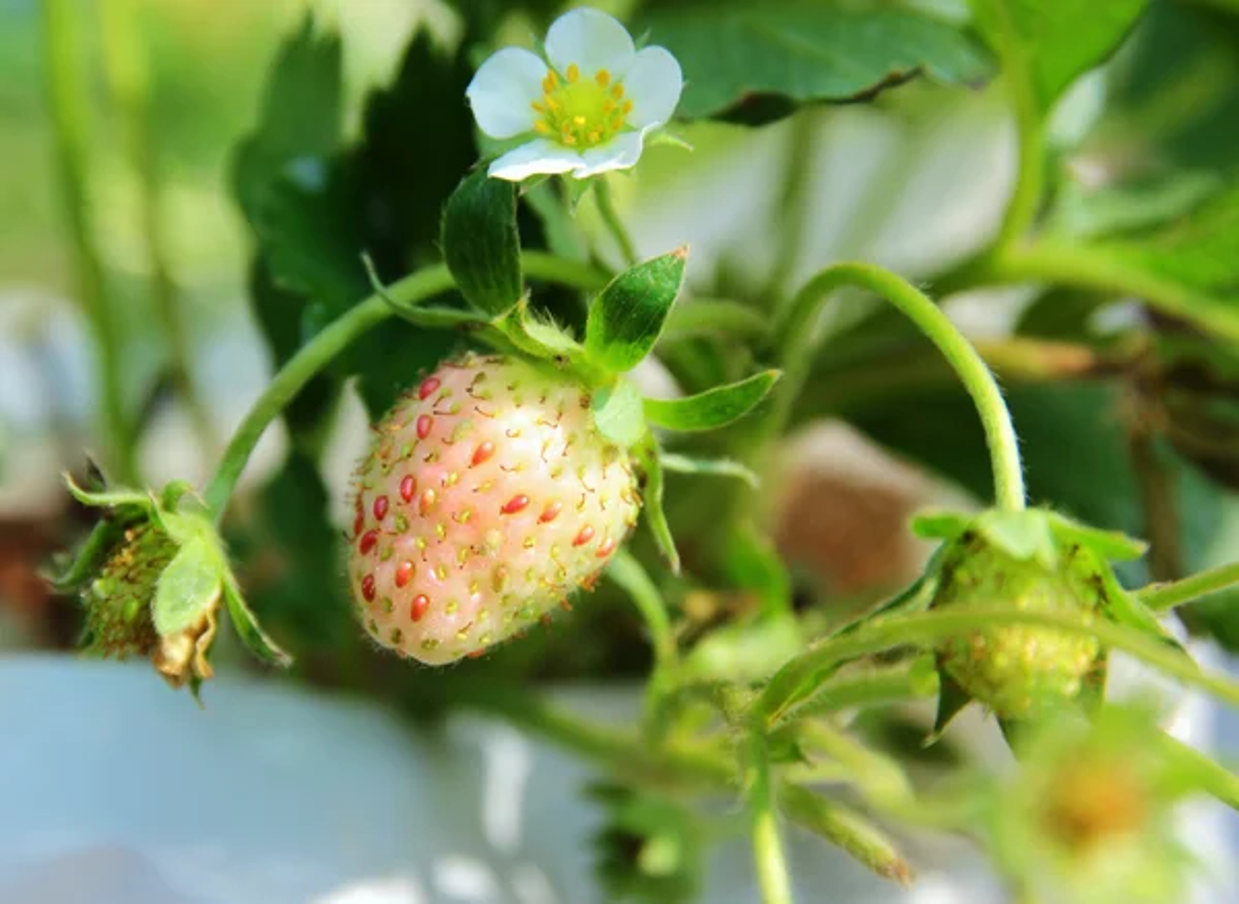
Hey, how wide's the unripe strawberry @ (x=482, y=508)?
about 0.9 in

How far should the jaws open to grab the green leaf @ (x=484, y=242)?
about 0.3 in

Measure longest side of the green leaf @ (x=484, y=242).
about 0.5 in

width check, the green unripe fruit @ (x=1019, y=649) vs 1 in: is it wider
no

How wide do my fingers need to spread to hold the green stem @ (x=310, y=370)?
about 0.1 in

